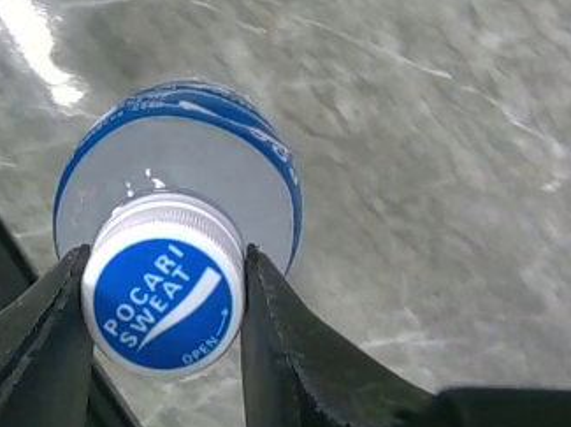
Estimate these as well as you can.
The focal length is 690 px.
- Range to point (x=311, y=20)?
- 39.1 cm
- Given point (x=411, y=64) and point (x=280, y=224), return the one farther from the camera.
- point (x=411, y=64)
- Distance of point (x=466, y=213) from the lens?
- 40.9 cm
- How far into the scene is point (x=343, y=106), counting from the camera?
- 39.8 cm
